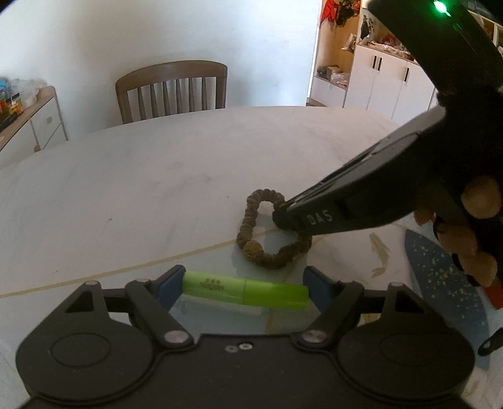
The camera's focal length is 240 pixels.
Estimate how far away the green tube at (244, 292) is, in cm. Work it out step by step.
Real size ≈ 1.7 cm
Endpoints: (243, 305), (247, 278)
Apparent size = √((247 − 243)² + (305 − 278)²) = 27 px
Distance = focal length × real size / apparent size = 240 × 1.7 / 27 = 15.1 cm
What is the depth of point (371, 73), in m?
1.780
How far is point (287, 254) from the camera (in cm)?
17.4
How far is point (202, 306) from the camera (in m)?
0.150
